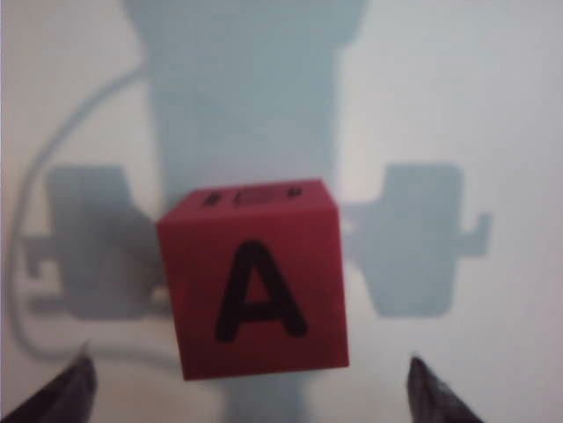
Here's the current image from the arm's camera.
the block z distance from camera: 109 millimetres
